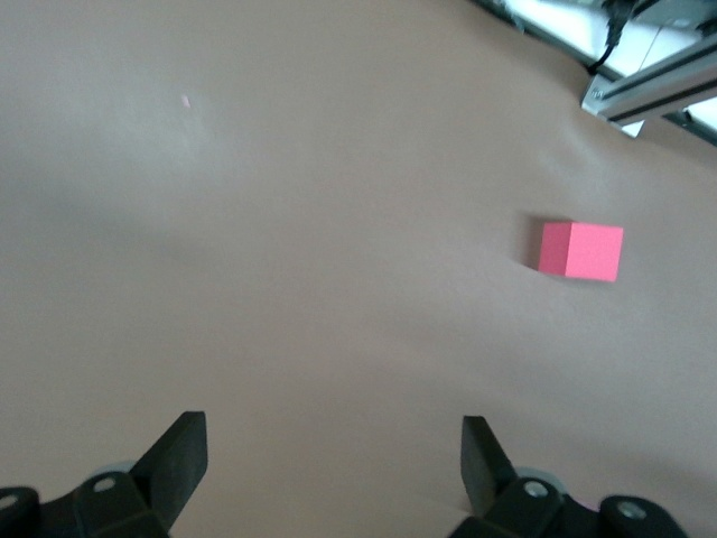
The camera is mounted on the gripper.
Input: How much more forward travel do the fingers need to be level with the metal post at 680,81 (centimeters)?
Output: 24.9 cm
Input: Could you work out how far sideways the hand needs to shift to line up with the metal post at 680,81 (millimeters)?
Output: right by 300 mm
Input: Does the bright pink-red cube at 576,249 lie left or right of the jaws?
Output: right
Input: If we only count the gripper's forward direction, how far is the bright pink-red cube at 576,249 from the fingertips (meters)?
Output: 0.313 m
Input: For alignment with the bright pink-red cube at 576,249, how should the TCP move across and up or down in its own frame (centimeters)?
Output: right by 24.3 cm; up by 6.2 cm
